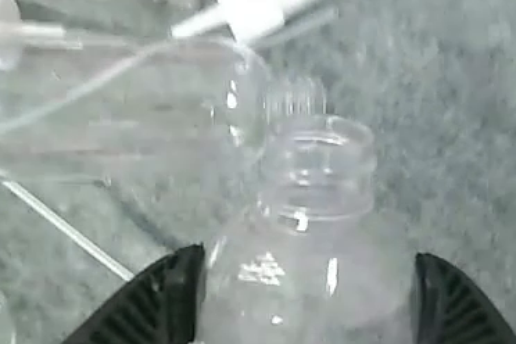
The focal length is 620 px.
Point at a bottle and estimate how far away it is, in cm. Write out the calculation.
Pixel: (76, 107)
Edge pixels: (120, 39), (122, 173)
Apparent size = sqrt((122 - 120)^2 + (173 - 39)^2) = 134 px
Physical size ≈ 4.5 cm
Distance from the camera = focal length * physical size / apparent size = 620 * 4.5 / 134 = 20.8 cm
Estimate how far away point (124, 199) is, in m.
0.21
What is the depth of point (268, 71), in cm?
21.2
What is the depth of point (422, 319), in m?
0.12
